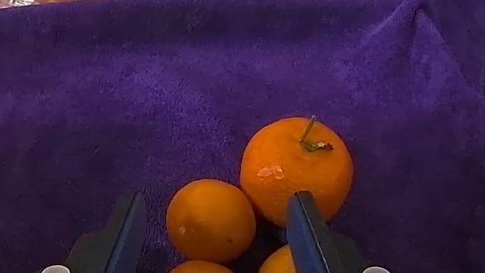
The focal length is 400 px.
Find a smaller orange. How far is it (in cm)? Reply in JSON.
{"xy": [210, 220], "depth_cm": 12.8}
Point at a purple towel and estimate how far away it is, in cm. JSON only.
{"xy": [71, 105], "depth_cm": 21.0}
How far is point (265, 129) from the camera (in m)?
0.15
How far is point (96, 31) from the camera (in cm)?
23.1
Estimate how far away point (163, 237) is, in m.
0.15
